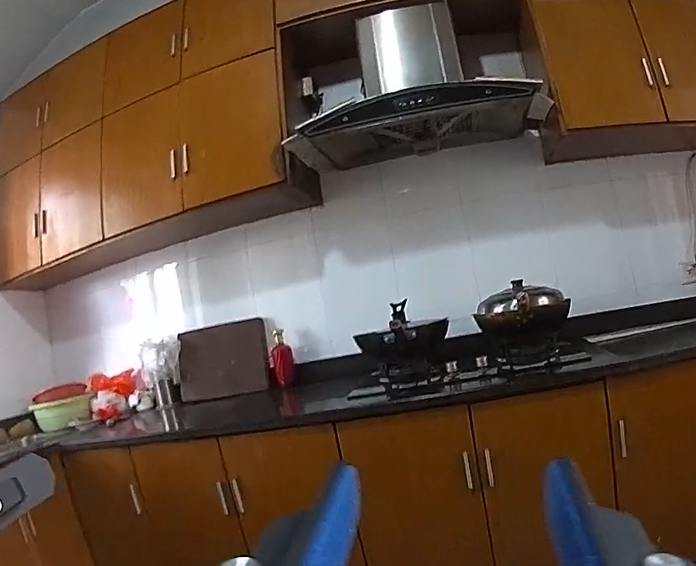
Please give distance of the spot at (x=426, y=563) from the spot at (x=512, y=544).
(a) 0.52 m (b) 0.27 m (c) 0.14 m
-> b
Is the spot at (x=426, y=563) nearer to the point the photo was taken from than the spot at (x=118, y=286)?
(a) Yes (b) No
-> a
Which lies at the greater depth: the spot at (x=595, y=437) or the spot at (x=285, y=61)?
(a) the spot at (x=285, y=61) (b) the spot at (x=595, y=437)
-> a
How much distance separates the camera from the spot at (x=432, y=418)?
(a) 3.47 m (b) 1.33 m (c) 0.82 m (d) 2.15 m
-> b
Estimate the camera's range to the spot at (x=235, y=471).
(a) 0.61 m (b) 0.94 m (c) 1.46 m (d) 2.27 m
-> c
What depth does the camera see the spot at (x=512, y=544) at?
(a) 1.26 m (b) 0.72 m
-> a
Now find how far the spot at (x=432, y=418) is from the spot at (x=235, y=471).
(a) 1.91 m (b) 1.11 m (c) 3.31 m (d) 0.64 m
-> d
